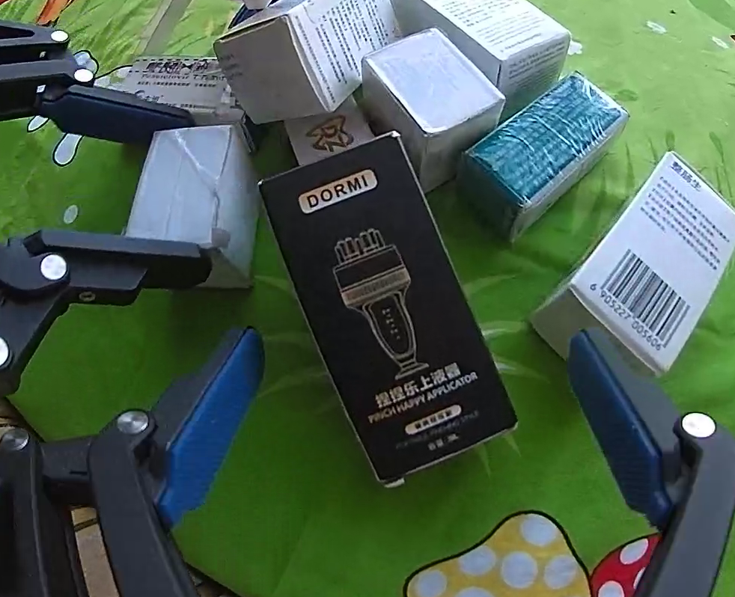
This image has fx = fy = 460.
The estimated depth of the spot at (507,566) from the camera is 13.0 cm.
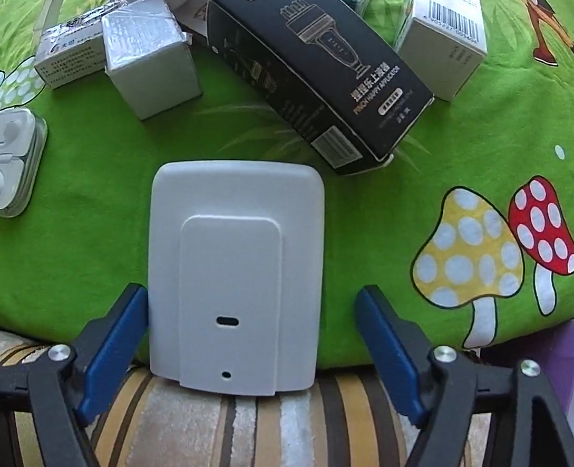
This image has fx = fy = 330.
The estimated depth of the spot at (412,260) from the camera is 12.9 cm.
